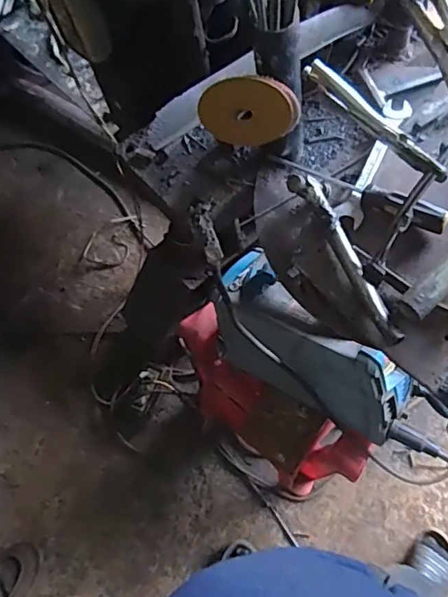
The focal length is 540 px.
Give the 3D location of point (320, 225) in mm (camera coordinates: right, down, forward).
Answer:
(117, -89, 637)

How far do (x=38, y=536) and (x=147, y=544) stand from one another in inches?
10.41

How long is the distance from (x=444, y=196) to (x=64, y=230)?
126.3cm

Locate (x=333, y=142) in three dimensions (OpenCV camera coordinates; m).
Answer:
(0.150, -0.212, 0.712)

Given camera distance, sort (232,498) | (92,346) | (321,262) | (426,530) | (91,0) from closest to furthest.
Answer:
(321,262), (91,0), (426,530), (232,498), (92,346)

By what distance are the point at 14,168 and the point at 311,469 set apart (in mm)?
1306

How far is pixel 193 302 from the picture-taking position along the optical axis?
1.232 meters

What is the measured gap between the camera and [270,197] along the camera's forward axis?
69.6 centimetres

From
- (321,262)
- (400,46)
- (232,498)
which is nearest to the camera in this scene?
(321,262)

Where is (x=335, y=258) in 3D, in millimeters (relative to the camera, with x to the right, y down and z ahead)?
(132, -48, 620)

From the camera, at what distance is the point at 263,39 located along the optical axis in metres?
0.538

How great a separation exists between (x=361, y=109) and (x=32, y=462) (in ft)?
4.051

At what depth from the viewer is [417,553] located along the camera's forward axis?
3.855 ft

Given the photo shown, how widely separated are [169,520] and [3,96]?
4.554ft

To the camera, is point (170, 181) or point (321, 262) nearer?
point (321, 262)

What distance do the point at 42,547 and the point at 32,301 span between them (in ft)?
2.071

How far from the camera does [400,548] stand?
1230mm

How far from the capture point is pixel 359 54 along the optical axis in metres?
0.760

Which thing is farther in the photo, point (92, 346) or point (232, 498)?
point (92, 346)

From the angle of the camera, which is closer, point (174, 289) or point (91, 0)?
point (91, 0)

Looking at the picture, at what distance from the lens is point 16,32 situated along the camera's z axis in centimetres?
145.4

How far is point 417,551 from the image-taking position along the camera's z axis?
117.6cm

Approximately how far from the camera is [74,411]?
1453 millimetres
